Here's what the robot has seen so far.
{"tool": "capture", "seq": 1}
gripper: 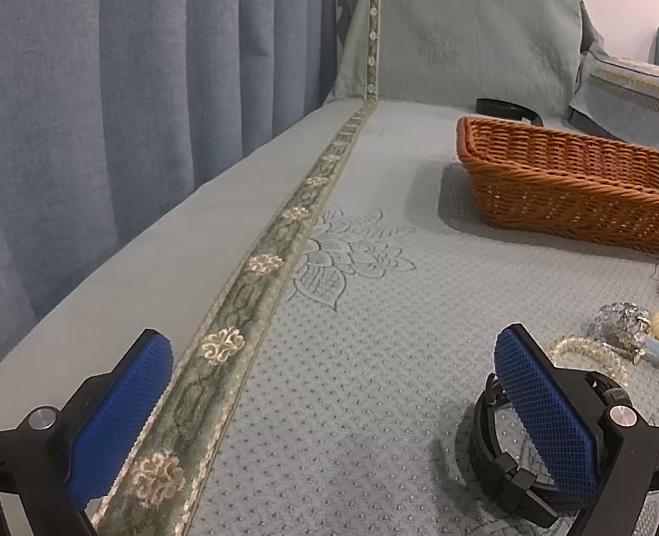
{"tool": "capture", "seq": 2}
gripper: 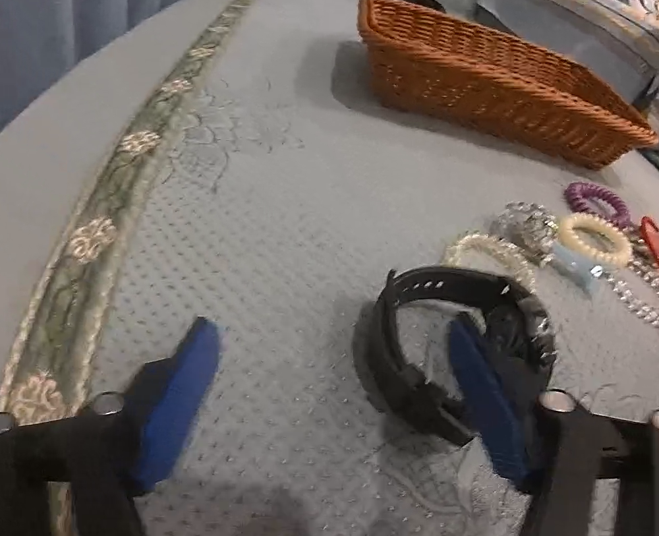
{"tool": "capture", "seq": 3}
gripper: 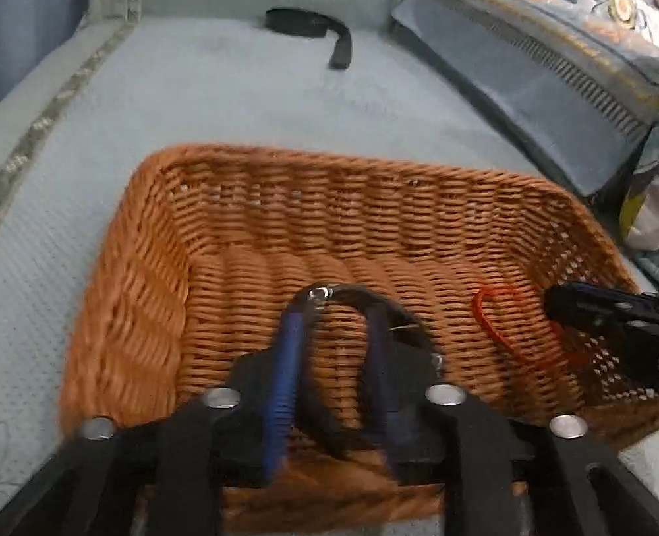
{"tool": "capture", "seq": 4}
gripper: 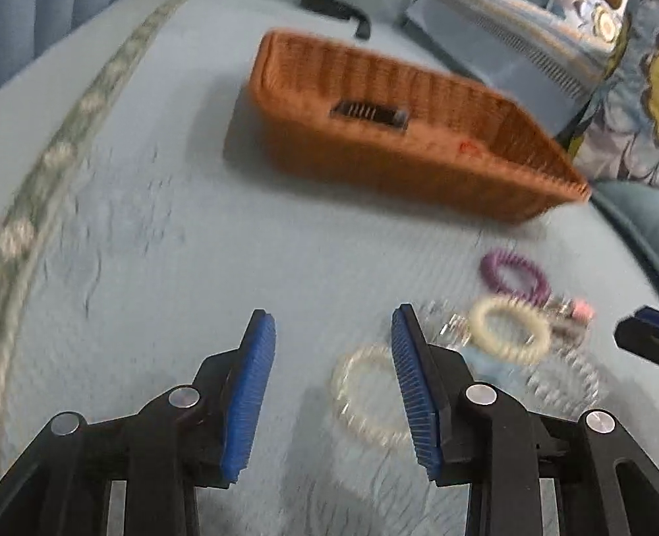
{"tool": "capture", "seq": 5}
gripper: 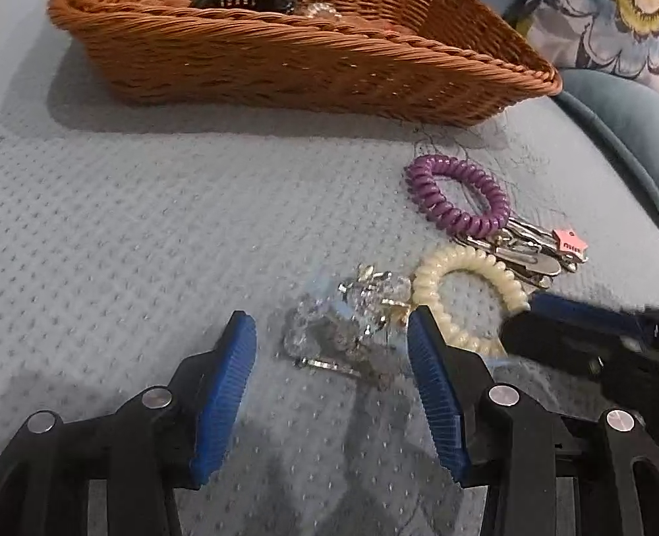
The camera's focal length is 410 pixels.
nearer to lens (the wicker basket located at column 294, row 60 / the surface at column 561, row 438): The surface at column 561, row 438
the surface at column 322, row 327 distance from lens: 13.8 centimeters
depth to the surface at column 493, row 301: 16.9 centimeters
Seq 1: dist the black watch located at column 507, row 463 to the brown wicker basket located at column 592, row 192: 21.9 centimeters
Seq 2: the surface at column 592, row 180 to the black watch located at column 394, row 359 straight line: 29.4 centimeters
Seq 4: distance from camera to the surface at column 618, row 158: 45.8 centimeters
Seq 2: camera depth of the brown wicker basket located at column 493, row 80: 24.6 centimeters
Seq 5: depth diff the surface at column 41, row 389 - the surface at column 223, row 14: -3.2 centimeters
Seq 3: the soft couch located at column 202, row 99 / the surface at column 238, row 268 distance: 28.3 centimeters
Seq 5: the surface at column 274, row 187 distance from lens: 17.1 centimeters
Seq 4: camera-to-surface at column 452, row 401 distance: 8.1 centimeters
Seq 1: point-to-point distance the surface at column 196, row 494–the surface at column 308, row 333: 10.8 centimeters
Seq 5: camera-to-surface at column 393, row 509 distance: 11.1 centimeters
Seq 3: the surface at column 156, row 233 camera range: 19.4 centimeters
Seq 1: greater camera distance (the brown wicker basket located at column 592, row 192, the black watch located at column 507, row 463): The brown wicker basket
